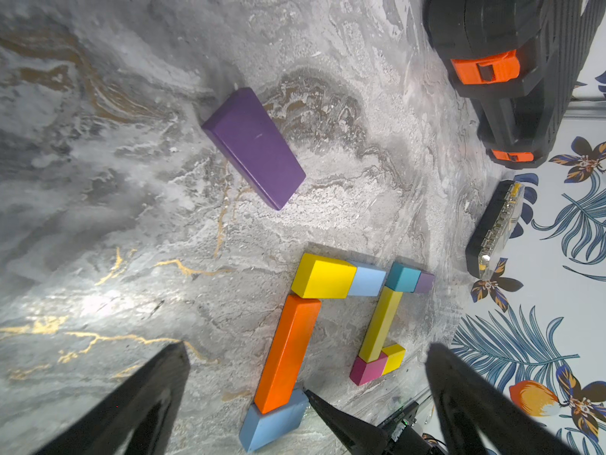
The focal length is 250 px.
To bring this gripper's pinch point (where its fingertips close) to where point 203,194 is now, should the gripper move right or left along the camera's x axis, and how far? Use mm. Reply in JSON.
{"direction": "left", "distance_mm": 55}

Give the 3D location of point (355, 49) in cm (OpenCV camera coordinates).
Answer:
(3.8, -11.9, 17.6)

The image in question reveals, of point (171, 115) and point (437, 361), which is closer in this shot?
point (437, 361)

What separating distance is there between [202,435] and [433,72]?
35.9cm

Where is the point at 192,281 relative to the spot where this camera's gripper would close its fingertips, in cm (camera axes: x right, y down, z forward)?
(-6.5, -1.7, 5.2)

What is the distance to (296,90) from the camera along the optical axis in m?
0.155

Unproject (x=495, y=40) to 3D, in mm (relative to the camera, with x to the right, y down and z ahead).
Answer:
(151, -137, 190)

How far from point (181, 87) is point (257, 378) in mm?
201

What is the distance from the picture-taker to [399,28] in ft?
0.653

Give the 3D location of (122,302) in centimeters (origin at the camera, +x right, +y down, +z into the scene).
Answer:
(-8.9, 3.4, 12.8)

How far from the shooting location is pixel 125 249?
0.400 feet

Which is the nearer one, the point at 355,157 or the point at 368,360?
the point at 355,157

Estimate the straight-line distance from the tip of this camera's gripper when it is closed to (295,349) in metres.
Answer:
0.121

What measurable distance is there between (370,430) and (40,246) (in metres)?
0.283

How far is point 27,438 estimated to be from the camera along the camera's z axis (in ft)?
0.396

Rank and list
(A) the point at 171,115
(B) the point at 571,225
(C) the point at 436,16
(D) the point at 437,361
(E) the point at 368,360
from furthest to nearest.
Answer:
(B) the point at 571,225 > (E) the point at 368,360 > (C) the point at 436,16 > (A) the point at 171,115 > (D) the point at 437,361

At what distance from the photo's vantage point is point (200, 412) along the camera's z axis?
18.4 centimetres

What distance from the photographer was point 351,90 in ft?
0.607

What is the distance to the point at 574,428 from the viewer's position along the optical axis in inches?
22.08

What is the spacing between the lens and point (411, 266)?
35.4 cm

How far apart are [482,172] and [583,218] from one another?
38.3 centimetres

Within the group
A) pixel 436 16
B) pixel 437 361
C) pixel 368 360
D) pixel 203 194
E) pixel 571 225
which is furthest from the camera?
pixel 571 225

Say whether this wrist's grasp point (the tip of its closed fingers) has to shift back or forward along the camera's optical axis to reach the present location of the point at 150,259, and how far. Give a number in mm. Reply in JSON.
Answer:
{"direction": "forward", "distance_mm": 33}

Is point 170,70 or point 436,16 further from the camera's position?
point 436,16

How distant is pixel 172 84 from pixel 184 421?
0.194 m

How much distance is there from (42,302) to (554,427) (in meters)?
0.909

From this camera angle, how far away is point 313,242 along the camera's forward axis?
20.8cm
